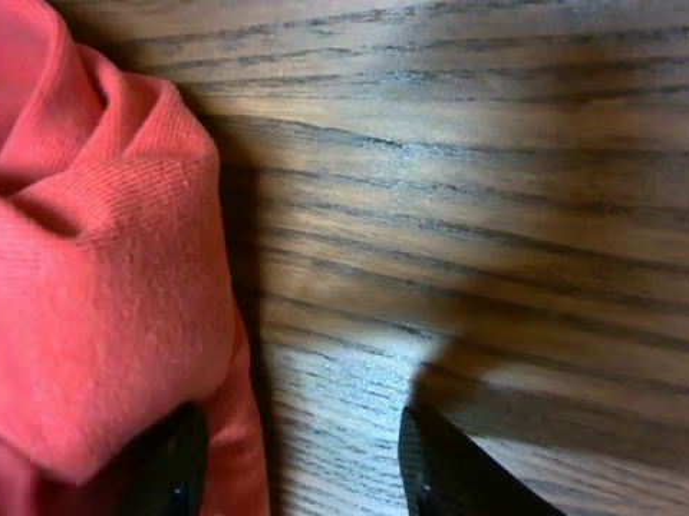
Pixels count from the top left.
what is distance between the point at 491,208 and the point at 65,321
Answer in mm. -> 73
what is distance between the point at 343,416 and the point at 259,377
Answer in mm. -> 22
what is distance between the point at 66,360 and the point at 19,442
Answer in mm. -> 17
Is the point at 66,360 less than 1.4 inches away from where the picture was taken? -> No
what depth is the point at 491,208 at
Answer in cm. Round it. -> 8
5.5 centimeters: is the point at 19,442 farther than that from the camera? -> Yes
